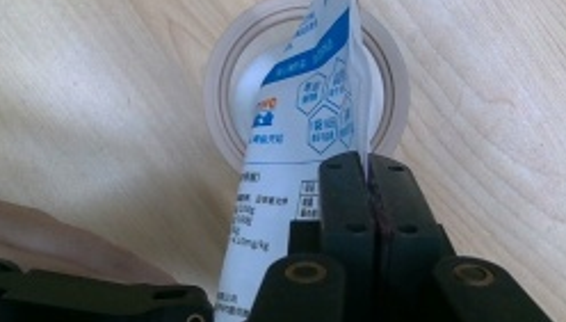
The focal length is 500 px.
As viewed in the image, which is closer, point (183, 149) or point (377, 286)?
point (377, 286)

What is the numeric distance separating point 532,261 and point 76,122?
0.274 meters

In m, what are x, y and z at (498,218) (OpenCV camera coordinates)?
(0.125, 0.033, 0.279)

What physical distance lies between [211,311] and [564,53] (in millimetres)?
248

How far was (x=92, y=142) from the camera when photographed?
28.7 cm

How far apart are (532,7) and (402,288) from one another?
253 mm

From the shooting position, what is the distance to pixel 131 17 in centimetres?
28.5

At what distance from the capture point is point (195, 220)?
286 mm

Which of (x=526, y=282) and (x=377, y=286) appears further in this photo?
(x=526, y=282)

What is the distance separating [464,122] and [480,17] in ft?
0.197

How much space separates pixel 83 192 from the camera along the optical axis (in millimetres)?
288

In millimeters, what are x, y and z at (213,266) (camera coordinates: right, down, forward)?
(-40, 61, 287)

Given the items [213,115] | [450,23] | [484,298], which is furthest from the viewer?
[450,23]

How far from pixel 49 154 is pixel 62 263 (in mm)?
126

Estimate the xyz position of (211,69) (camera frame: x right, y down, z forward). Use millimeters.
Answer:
(-27, -34, 190)

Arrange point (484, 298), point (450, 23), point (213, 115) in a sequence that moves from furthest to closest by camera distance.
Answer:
point (450, 23), point (213, 115), point (484, 298)

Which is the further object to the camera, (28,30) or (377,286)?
(28,30)

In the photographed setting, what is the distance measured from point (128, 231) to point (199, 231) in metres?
0.040

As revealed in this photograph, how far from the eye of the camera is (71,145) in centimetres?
28.8

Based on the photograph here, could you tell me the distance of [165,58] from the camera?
284 mm

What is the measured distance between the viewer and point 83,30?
286 millimetres

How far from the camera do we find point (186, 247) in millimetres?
287

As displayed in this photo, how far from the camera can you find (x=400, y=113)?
0.190m
